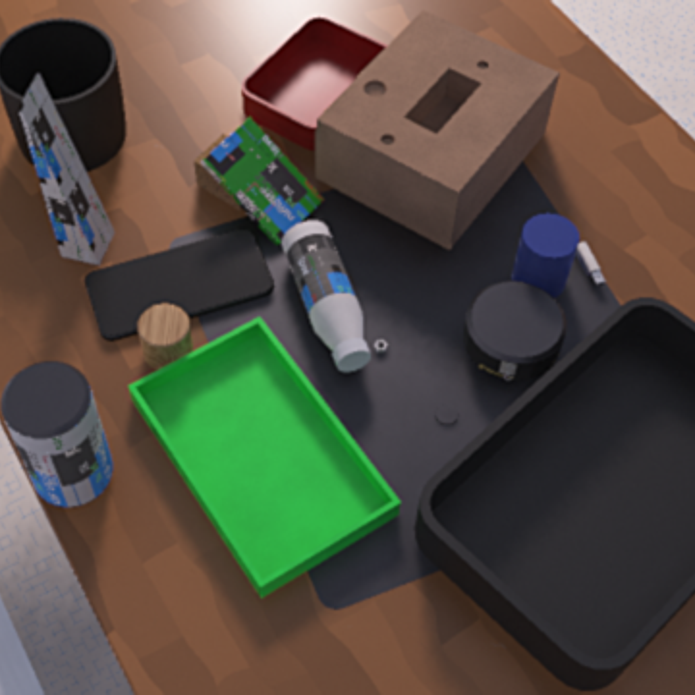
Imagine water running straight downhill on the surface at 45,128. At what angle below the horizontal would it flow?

79°.

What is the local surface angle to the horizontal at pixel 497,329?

0°.

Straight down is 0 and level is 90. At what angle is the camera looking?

33°.

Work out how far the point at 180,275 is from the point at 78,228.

9.9 cm.

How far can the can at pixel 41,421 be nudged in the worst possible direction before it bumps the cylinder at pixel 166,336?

8.3 cm.

